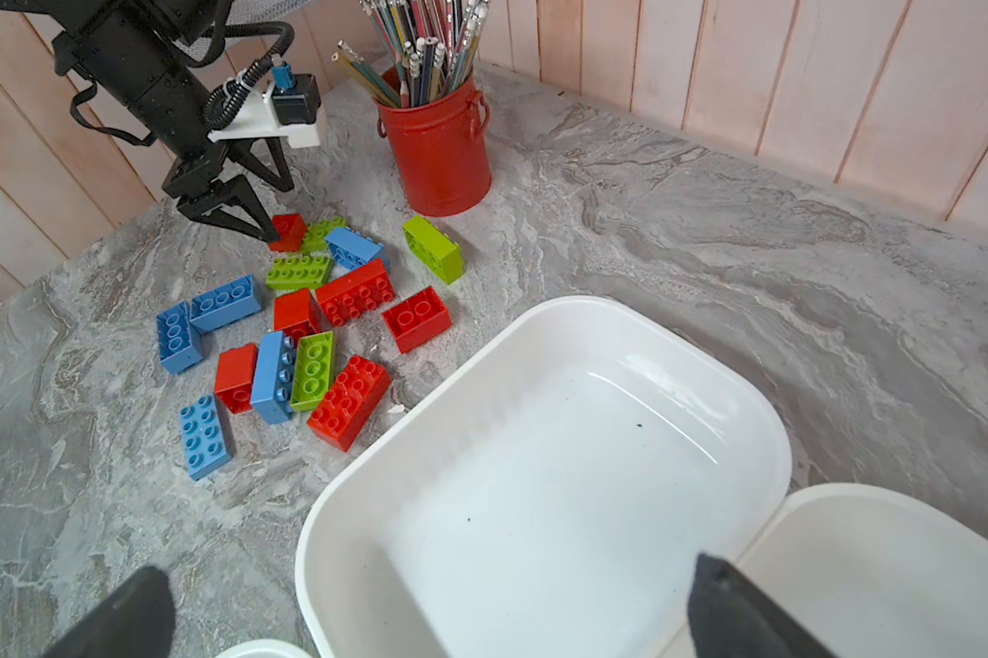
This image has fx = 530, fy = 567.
Horizontally, the lime green oblong brick at x=315, y=349 is offset from the gripper to the left.
Horizontally, the red pencil cup is offset from the gripper to the right.
In the pointing direction, the distance still to close between the jaws and the red pencil cup is 16.4 inches.
